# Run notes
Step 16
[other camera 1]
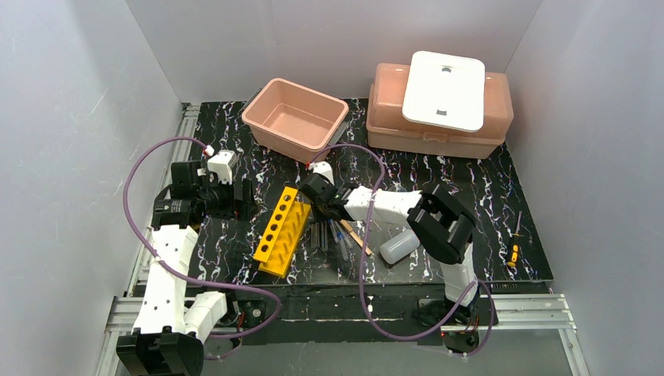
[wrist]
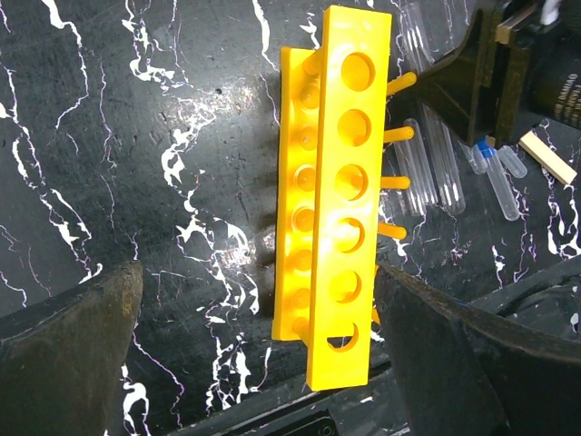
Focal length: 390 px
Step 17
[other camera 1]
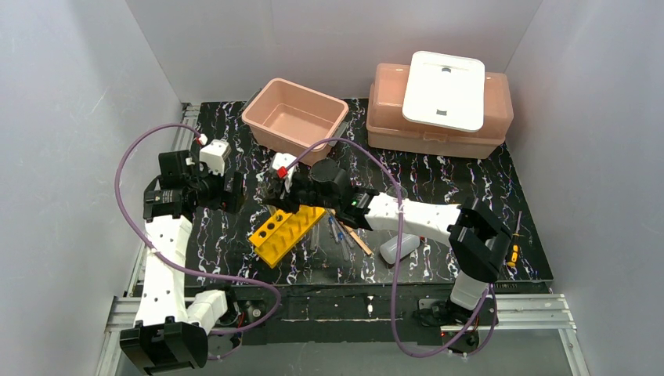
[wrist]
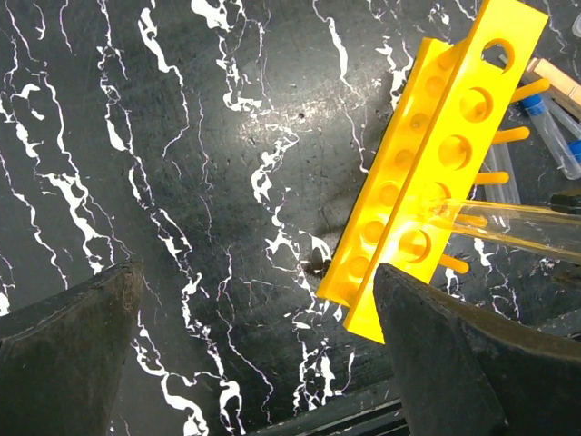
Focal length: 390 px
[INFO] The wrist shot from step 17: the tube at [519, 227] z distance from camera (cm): 14.4
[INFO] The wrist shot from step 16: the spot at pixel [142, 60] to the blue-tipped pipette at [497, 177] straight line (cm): 32.3
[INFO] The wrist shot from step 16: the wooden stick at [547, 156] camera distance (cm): 38.1
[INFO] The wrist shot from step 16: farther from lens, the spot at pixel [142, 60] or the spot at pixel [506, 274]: spot at pixel [506, 274]
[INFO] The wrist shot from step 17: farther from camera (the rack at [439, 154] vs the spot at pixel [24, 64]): spot at pixel [24, 64]
